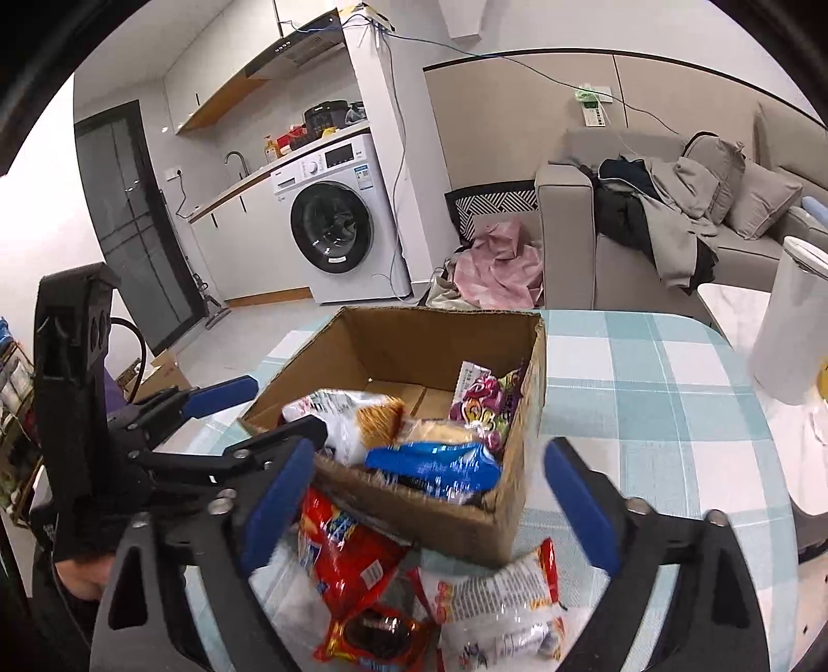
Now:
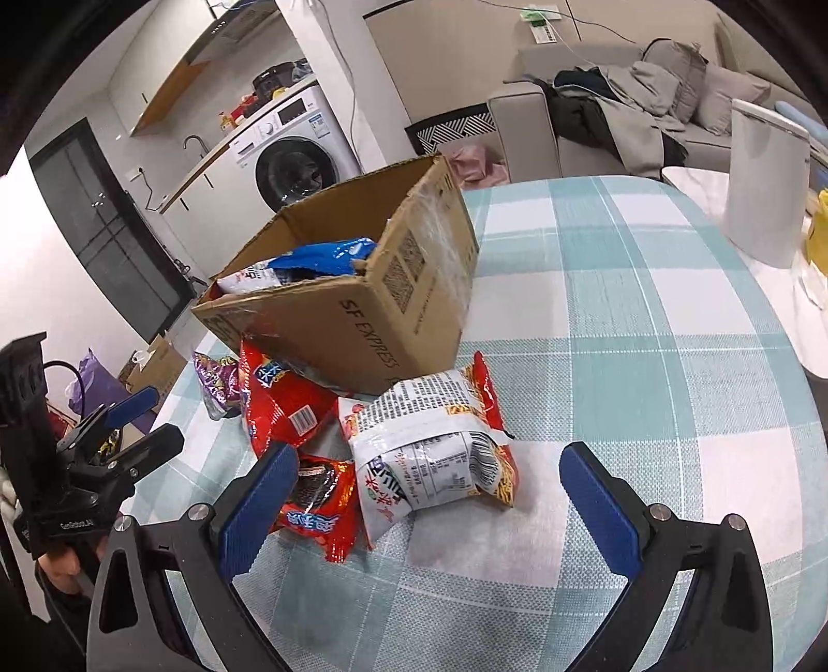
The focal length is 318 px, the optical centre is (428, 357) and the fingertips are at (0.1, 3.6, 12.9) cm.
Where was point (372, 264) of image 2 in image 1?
[501, 500]
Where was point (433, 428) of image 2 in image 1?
[520, 622]
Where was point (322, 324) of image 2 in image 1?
[422, 520]
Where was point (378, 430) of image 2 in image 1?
[473, 622]
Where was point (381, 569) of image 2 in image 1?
out of view
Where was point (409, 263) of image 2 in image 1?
[516, 475]
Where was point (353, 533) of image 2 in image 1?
out of view
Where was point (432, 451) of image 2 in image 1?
[517, 639]
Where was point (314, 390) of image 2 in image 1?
[382, 543]
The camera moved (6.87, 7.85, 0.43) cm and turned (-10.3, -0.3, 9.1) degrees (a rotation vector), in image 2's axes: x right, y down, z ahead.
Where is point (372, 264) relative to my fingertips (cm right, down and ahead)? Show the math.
Same point in image 1: (501, 500)
Lens distortion: too large to triangulate
Depth by eye ≈ 13.9 cm
Right of the camera = (x − centre x) × depth ÷ focal length = (372 − 428) × 13.9 ÷ 318 = -2.4 cm
Down from the camera = (y − centre y) × depth ÷ focal length = (264 − 357) × 13.9 ÷ 318 = -4.1 cm
Offset = (right, down, depth) − fingertips = (-2.4, -4.1, 13.9) − (0.1, 3.6, 12.9) = (-2.5, -7.7, 1.0) cm
Between the fingers? no
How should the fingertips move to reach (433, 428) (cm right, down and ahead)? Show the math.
Same point in image 1: (520, 622)
Lens distortion: too large to triangulate
Depth by eye ≈ 13.9 cm
Right of the camera = (x − centre x) × depth ÷ focal length = (433 − 428) × 13.9 ÷ 318 = 0.2 cm
Down from the camera = (y − centre y) × depth ÷ focal length = (428 − 357) × 13.9 ÷ 318 = 3.1 cm
Offset = (right, down, depth) − fingertips = (0.2, 3.1, 13.9) − (0.1, 3.6, 12.9) = (0.1, -0.5, 1.0) cm
Between the fingers? maybe
